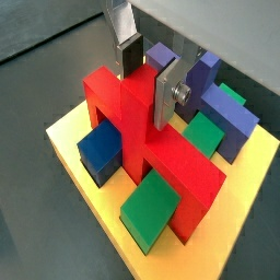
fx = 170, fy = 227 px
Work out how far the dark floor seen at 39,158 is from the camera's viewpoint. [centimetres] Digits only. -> 26.6
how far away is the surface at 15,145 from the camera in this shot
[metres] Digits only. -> 0.273
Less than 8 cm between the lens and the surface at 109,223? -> No.
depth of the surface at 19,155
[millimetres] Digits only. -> 265
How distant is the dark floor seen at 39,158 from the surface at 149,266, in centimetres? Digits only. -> 20.6
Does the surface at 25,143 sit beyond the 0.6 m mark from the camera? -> No.
